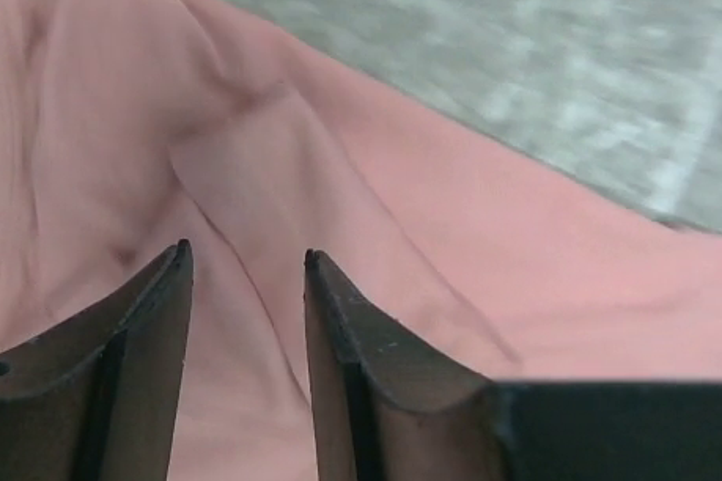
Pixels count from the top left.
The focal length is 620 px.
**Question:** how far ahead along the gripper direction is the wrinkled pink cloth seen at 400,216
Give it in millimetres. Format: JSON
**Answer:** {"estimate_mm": 80}

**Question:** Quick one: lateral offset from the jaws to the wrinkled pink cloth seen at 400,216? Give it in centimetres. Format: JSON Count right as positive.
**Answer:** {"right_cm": 6.1}

